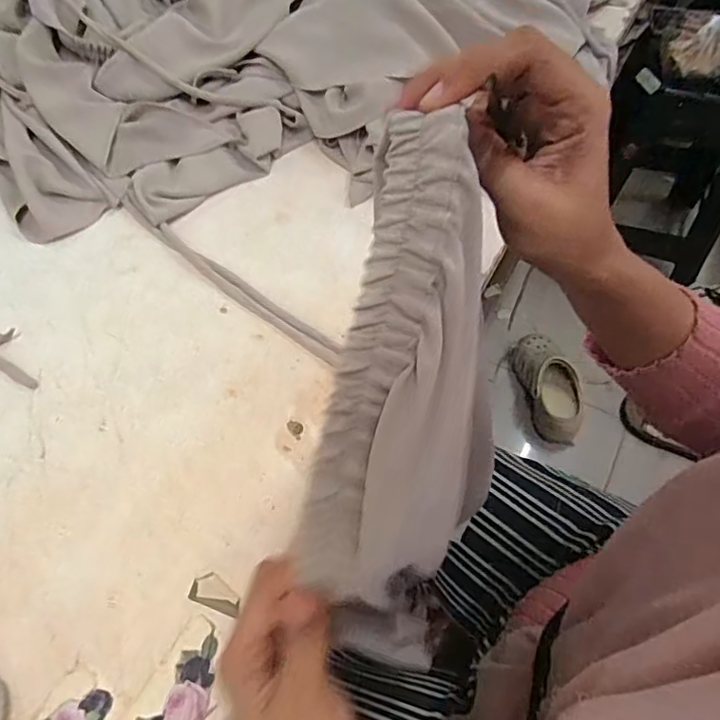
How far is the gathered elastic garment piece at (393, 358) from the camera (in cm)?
23.4
